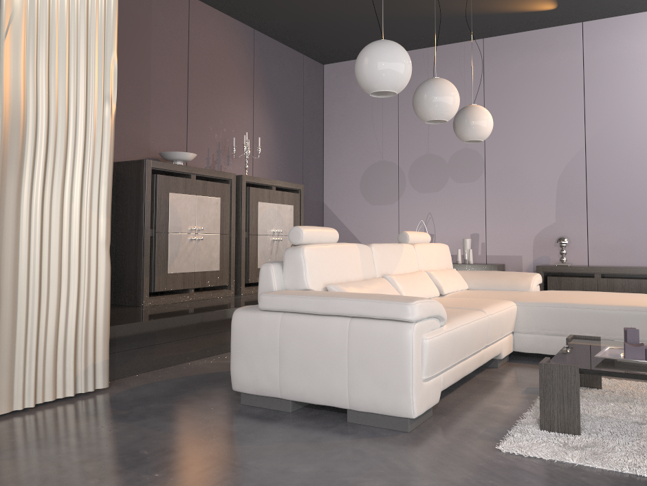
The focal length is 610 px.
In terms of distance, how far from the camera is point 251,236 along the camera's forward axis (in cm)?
555

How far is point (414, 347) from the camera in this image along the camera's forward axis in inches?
98.3

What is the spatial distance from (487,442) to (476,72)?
5.06 metres

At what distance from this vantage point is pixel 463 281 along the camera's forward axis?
475cm

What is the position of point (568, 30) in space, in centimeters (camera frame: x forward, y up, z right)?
(613, 217, 250)

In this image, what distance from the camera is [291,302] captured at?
2.76m

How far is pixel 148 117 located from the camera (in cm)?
496

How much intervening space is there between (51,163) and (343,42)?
4487 mm

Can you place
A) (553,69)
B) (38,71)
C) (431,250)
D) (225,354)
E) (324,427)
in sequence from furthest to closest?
(553,69)
(431,250)
(225,354)
(38,71)
(324,427)

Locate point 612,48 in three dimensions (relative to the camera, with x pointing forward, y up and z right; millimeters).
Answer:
(5939, 1915, 2848)

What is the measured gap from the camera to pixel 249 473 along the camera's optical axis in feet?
6.82

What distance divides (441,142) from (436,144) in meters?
0.05

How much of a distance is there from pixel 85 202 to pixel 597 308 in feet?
9.99

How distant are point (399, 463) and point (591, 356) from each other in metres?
1.11

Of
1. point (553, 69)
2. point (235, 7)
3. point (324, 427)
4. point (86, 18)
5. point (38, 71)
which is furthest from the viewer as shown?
point (553, 69)

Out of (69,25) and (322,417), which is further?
(69,25)

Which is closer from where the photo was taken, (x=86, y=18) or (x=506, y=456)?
(x=506, y=456)

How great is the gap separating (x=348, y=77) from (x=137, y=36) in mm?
3124

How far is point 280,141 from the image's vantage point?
6702mm

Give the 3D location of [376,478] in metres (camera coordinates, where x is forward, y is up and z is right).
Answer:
(2.04, -0.77, 0.17)

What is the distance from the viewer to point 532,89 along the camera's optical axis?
6311 mm

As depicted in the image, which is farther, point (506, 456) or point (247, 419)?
point (247, 419)

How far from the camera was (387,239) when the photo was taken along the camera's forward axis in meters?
7.12
